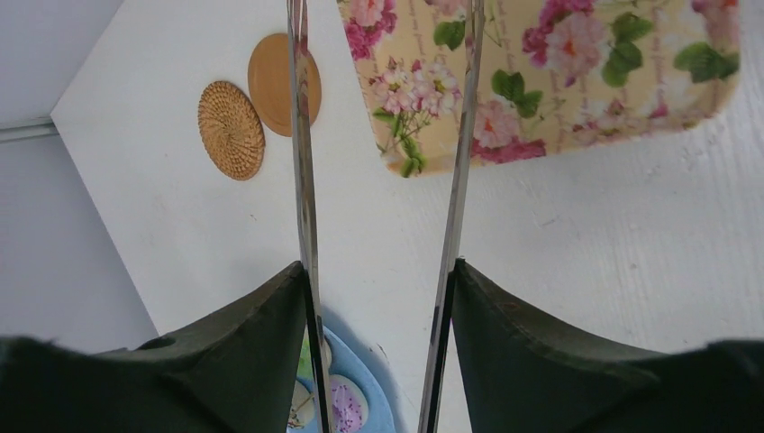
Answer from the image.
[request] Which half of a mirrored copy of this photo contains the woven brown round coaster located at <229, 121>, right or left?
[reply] right
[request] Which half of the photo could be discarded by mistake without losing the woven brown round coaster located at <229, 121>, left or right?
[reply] right
